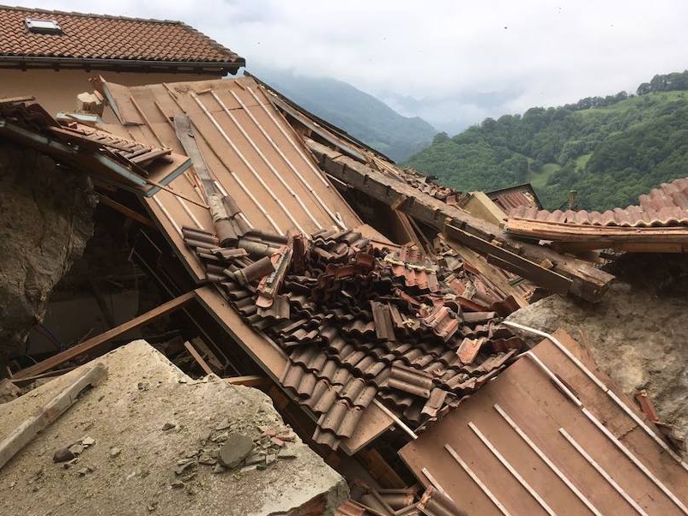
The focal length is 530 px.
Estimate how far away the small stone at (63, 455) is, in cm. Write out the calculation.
Endpoints: (53, 461), (75, 454)
True span ≈ 15.6 cm
Apparent span = √((75 - 53)² + (461 - 454)²) = 23 px
Distance = focal length · true span / apparent span = 530 · 15.6 / 23 = 359.5 cm
